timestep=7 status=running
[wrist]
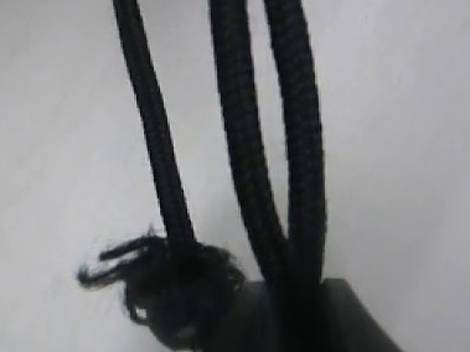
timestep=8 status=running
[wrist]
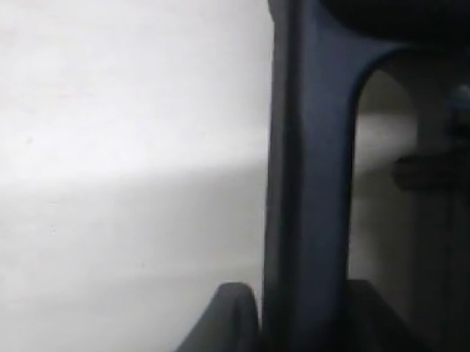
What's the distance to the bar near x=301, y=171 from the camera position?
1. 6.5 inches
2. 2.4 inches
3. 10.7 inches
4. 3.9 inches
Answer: 4
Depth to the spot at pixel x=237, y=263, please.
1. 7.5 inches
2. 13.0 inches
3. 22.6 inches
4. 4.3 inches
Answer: 1
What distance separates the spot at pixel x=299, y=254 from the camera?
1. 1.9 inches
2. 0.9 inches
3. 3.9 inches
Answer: 3
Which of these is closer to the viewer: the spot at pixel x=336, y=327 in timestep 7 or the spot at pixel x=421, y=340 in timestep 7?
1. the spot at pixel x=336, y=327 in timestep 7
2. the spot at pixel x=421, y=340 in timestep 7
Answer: 1
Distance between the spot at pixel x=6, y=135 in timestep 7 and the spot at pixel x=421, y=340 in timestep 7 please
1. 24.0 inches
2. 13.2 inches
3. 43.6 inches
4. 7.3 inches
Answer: 4
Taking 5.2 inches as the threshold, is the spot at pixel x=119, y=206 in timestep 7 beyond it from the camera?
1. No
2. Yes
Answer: 2
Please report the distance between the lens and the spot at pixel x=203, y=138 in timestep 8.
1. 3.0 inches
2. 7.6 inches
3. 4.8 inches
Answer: 2
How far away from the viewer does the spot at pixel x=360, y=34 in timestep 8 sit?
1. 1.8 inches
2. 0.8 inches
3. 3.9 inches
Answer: 3
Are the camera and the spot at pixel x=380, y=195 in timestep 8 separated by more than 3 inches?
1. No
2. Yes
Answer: 2
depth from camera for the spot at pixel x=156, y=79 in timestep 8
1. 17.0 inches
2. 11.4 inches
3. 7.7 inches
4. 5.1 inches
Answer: 3
